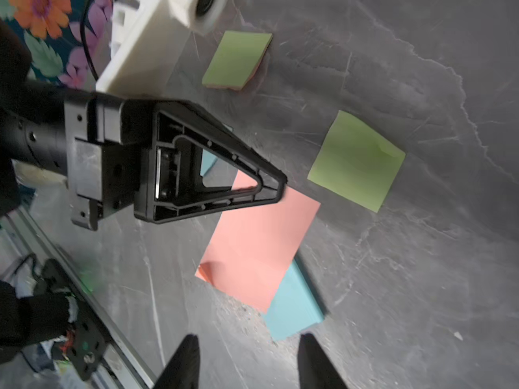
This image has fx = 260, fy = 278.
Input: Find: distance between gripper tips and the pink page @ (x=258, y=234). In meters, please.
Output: 0.075 m.
